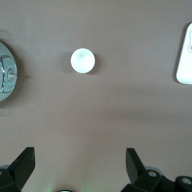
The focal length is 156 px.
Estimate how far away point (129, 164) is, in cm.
13.9
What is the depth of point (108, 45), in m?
0.564
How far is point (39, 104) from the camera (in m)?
0.607
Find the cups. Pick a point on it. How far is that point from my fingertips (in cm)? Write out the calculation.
Where the fingertips would meet: pixel (80, 156), depth ≈ 16.4 cm
Cups: pixel (83, 60), depth ≈ 50.7 cm
Ahead = object depth - fingertip depth = 50.7 - 16.4 = 34.3 cm
Right of the fingertips ≈ -1.3 cm
Down from the fingertips ≈ -18.2 cm
Straight-line distance = √(ahead² + right² + down²) = √(34.3² + (-1.3)² + (-18.2)²) = 38.9 cm
